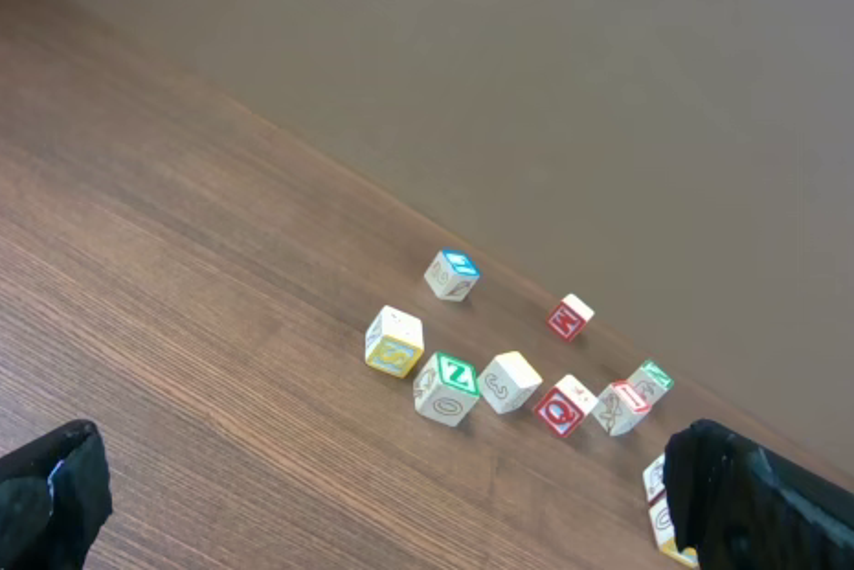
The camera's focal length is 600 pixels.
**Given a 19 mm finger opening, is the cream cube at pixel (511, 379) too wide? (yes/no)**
yes

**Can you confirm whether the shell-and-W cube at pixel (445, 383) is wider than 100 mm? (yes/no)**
no

